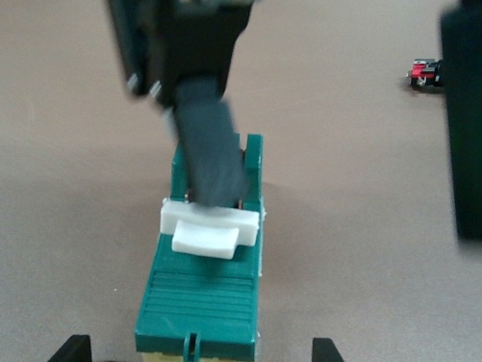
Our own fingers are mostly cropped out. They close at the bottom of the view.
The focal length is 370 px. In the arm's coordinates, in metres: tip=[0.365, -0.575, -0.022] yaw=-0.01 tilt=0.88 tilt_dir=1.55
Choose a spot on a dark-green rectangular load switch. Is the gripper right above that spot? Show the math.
Dark-green rectangular load switch: pixel (201, 311)
Where the gripper would land: (202, 358)
Gap right in the picture ≈ 0.001 m
Gap up in the picture ≈ 0.000 m
Picture right, in the arm's axes = (cos(yaw), sin(yaw)) = (cos(-0.01), sin(-0.01)) = (1.000, -0.010)
Picture up, in the arm's axes = (-sin(yaw), cos(yaw)) = (0.010, 1.000)
Move = gap right * picture right + gap up * picture up = 0.001 * (1.000, -0.010) + 0.000 * (0.010, 1.000) = (0.001, 0.000) m
Goal = tip + move = (0.365, -0.575) + (0.001, 0.000) = (0.366, -0.575) m
Distance to move = sqrt(0.001^2 + 0.000^2) = 0.001 m
Lined up (within 0.02 m)? 0.001 < 0.02, so yes
